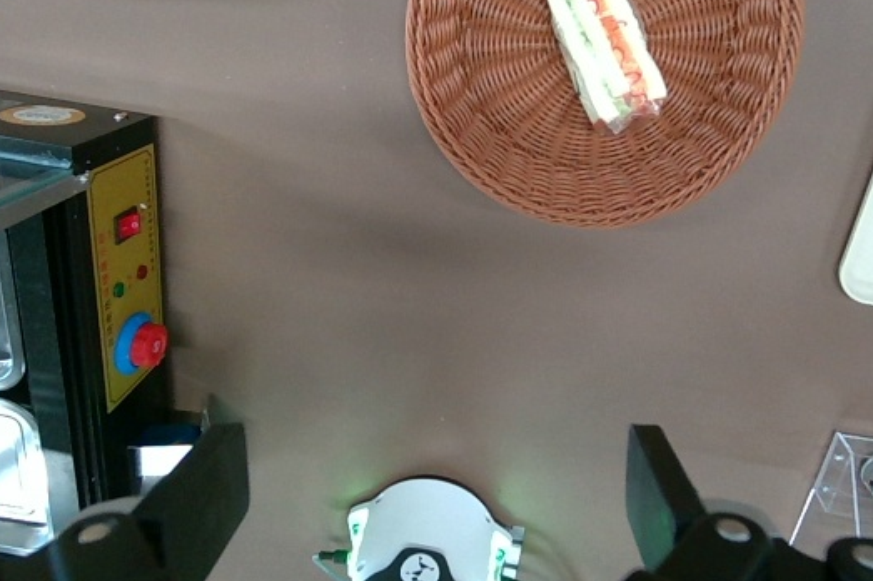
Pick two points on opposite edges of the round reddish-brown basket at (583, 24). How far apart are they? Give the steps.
Physical size ≈ 28.8 cm
Opposite edges: (408, 24), (802, 24)
Size in the image = 802 - 408 = 394 px
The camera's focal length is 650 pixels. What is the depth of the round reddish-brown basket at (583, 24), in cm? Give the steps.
Depth = focal length × physical size / size in the image = 650 × 28.8 / 394 = 47.5 cm
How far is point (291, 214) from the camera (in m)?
0.61
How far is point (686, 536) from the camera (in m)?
0.10
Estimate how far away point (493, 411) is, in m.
0.68
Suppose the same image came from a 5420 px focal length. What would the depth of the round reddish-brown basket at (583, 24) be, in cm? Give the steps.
Depth = focal length × physical size / size in the image = 5420 × 28.8 / 394 = 396.2 cm
